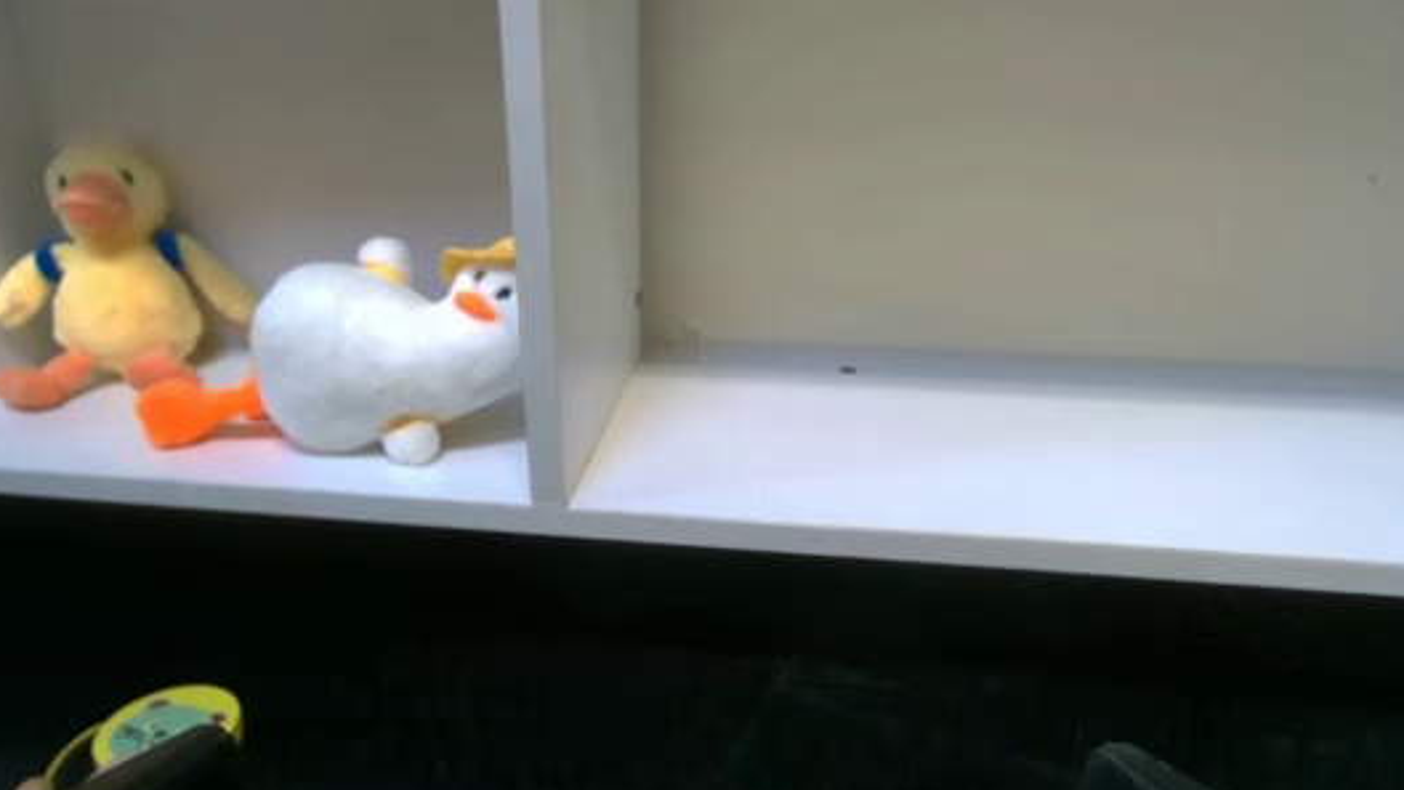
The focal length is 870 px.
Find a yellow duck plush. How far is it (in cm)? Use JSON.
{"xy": [118, 272], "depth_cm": 41.7}
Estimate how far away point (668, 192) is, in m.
0.455
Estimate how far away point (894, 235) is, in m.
0.452
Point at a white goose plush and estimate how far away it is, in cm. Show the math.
Location: (378, 363)
Endpoints: (329, 264), (329, 450)
Size in pixels = 450 - 264 = 186 px
Real size ≈ 7.4 cm
Depth = focal length · real size / size in pixels = 870 · 7.4 / 186 = 34.6 cm
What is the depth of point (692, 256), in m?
0.469
